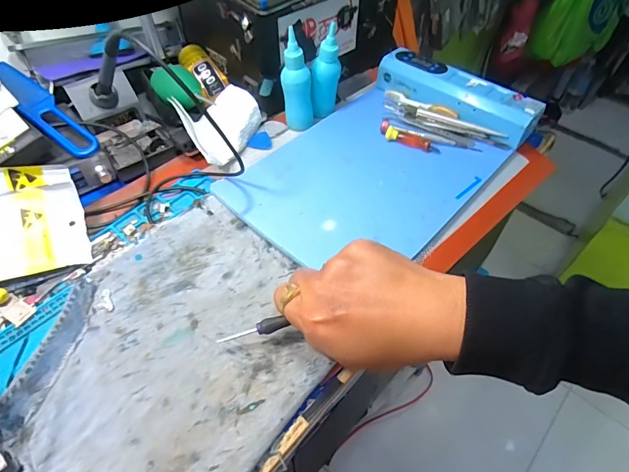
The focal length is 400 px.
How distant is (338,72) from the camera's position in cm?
48.7

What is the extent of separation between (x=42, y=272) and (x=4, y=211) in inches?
2.61

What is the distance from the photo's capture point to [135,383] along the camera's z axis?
0.30 metres

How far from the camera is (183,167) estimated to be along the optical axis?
463mm

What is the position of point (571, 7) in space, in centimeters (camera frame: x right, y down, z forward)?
(81.7, -72.6, 127.1)

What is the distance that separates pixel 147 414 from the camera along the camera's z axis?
0.29 meters

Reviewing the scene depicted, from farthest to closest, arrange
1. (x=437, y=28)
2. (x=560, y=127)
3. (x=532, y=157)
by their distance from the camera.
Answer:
(x=560, y=127), (x=437, y=28), (x=532, y=157)

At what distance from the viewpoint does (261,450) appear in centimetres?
27.5

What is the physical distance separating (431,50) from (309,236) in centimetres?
64.1

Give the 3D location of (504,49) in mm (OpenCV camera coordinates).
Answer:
(603, -592, 1264)

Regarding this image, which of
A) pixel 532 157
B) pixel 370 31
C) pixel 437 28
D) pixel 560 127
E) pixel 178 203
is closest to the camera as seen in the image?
pixel 178 203

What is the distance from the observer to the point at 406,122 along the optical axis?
1.646 ft

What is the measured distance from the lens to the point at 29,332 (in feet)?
1.08

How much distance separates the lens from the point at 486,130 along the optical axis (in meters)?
0.48

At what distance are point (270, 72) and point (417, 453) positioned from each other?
3.183 ft

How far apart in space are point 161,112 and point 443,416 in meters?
0.99

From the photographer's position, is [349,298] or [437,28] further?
[437,28]

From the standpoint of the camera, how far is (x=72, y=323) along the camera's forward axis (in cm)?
33.4

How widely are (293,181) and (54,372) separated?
0.909ft

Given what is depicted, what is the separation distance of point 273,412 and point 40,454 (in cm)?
15.8

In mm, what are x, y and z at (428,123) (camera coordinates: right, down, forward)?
(143, -142, 504)

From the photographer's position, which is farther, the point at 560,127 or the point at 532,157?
the point at 560,127

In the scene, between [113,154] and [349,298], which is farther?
[113,154]
